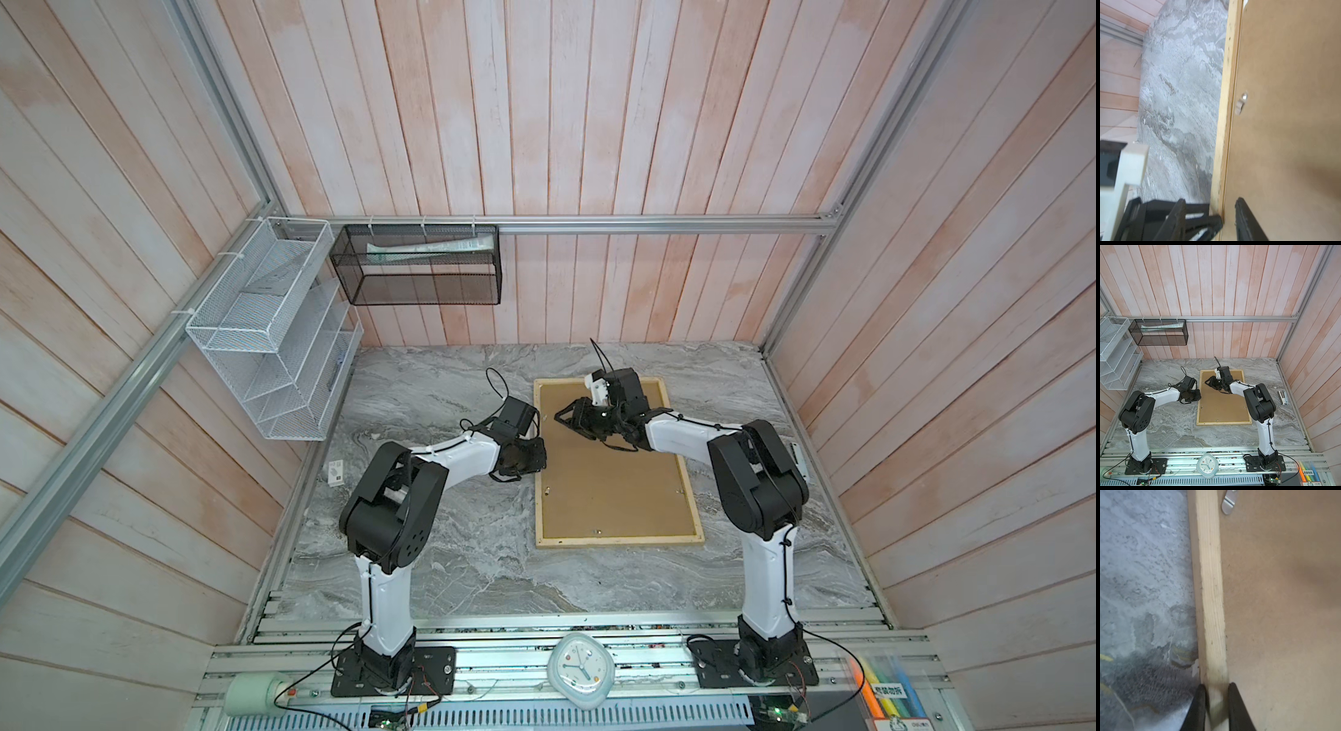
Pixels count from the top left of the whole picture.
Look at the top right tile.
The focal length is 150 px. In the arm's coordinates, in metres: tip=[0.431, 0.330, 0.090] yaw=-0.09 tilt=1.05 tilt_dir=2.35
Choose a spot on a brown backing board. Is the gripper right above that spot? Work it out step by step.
Brown backing board: pixel (1328, 175)
Going straight down, the gripper lands at: (1265, 187)
Gap right in the picture ≈ 0.048 m
Gap up in the picture ≈ 0.017 m
Picture right, in the arm's axes = (cos(yaw), sin(yaw)) = (cos(-0.09), sin(-0.09)) = (0.996, -0.090)
Picture up, in the arm's axes = (-sin(yaw), cos(yaw)) = (0.090, 0.996)
Move = gap right * picture right + gap up * picture up = 0.048 * (0.996, -0.090) + 0.017 * (0.090, 0.996) = (0.049, 0.013) m
Target = tip + move = (0.431, 0.330) + (0.049, 0.013) = (0.480, 0.343) m
Distance to move = sqrt(0.049^2 + 0.013^2) = 0.051 m
Lined up (within 0.02 m)? 0.051 >= 0.02, so no
